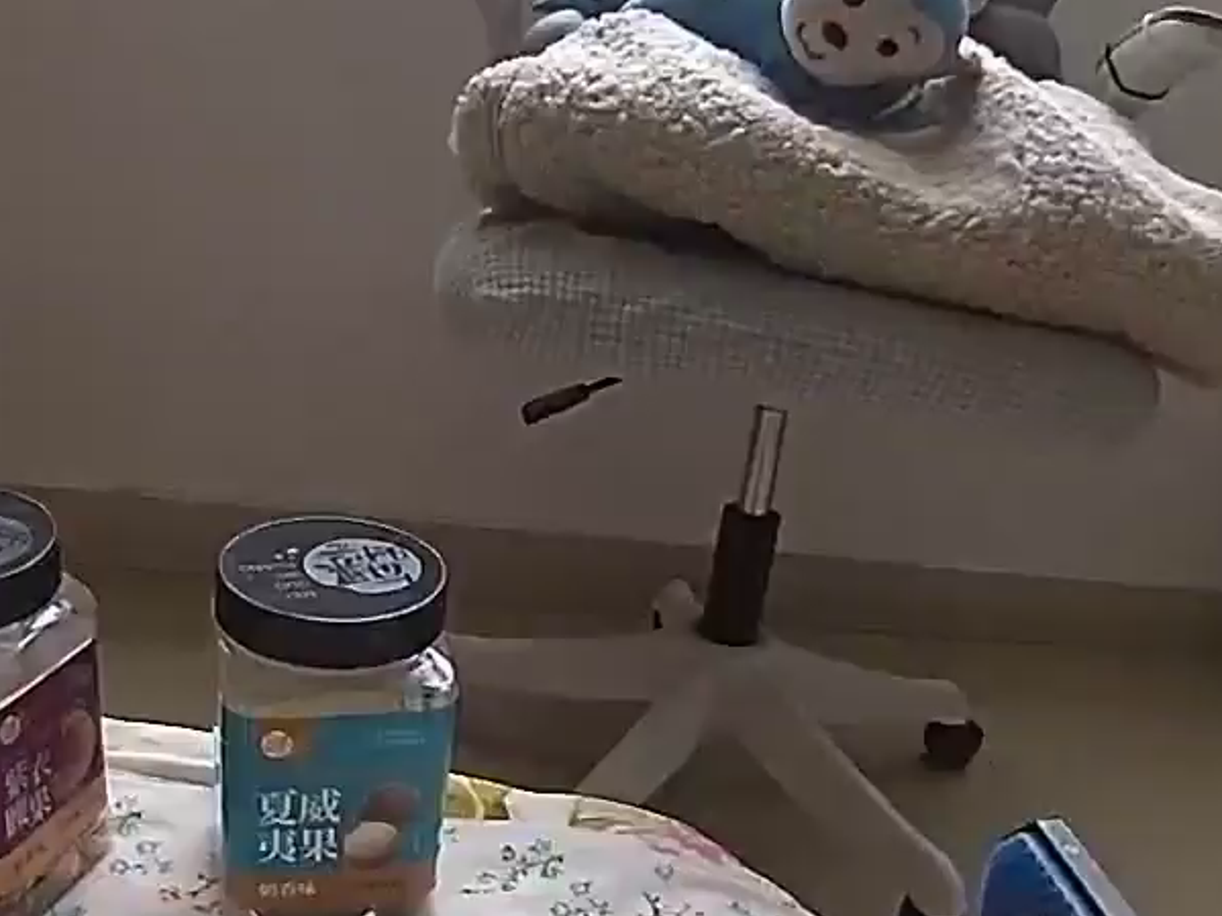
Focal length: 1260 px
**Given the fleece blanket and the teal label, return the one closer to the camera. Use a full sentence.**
The nearer to the camera, of the fleece blanket and the teal label, is the teal label.

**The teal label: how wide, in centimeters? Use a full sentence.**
To fit around the teal label, the fingers should spread 8.9 cm.

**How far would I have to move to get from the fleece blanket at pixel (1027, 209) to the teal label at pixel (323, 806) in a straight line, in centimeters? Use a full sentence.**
Measured in 3D, the distance from the fleece blanket at pixel (1027, 209) to the teal label at pixel (323, 806) is 51.5 cm.

